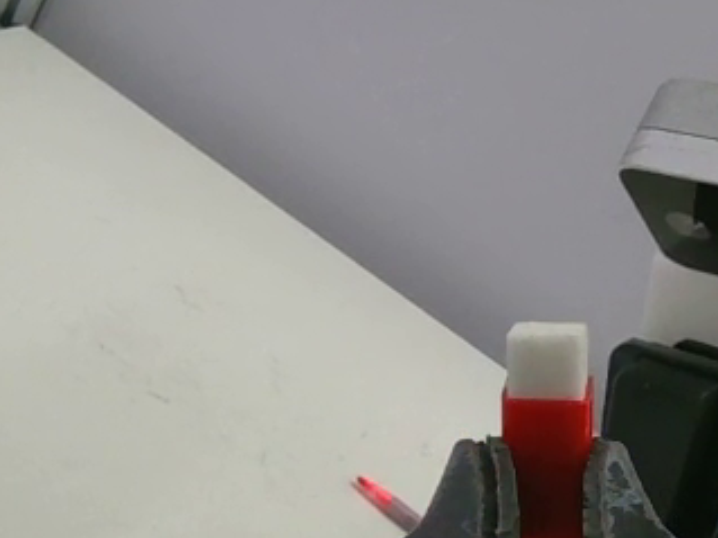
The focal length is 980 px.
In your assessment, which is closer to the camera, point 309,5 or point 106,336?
point 106,336

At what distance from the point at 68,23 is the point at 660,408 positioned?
0.802 meters

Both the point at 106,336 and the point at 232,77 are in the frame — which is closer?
the point at 106,336

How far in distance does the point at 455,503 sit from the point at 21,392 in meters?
0.458

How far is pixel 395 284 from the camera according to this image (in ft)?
2.933

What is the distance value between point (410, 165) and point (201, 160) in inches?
6.67

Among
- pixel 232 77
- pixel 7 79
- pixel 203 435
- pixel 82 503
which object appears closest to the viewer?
pixel 82 503

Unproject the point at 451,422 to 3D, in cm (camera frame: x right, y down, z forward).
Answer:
(6.9, 11.3, 71.9)

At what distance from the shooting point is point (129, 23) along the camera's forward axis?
890 mm

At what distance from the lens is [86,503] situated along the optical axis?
499mm

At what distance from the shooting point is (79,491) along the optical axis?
502 mm

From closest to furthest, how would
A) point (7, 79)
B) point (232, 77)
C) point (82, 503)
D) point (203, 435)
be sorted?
point (82, 503)
point (203, 435)
point (7, 79)
point (232, 77)

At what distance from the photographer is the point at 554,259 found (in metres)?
0.843

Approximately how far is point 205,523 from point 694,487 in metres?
0.374

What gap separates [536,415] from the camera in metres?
0.133

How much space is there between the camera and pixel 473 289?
87.4 cm

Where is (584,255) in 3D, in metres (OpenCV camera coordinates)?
(0.195, -0.012, 0.833)

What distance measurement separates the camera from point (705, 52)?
2.461ft

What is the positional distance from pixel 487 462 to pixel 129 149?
0.699 m

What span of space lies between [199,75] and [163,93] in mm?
38

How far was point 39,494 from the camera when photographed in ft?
1.608

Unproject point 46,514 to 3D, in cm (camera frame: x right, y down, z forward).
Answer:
(-14.1, 11.4, 48.2)
